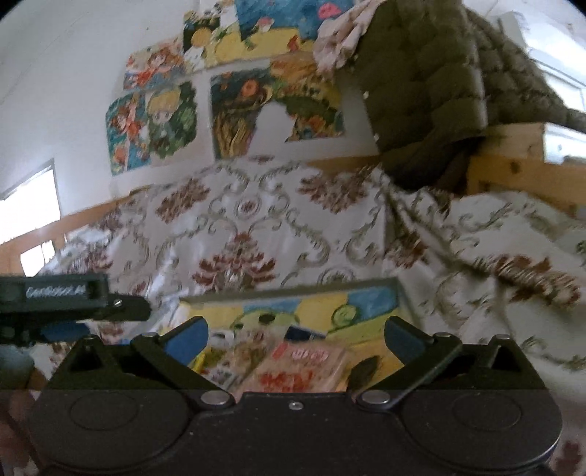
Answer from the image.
Operator: Quick one: how much further out is the spot at pixel (x=320, y=350) than the spot at pixel (x=392, y=342)? In m, please.
Robot: by 0.115 meters
Operator: More than 0.5 meters between the camera and the spot at pixel (x=531, y=239)?
Robot: no
Operator: Could you estimate how much farther the spot at pixel (x=193, y=124) is from the camera than the spot at pixel (x=422, y=361)? In m, please.
Robot: Roughly 0.935 meters farther from the camera.
Operator: Which is at a greater distance from the camera, the spot at pixel (x=485, y=316) or the spot at pixel (x=278, y=297)?
Robot: Probably the spot at pixel (x=278, y=297).
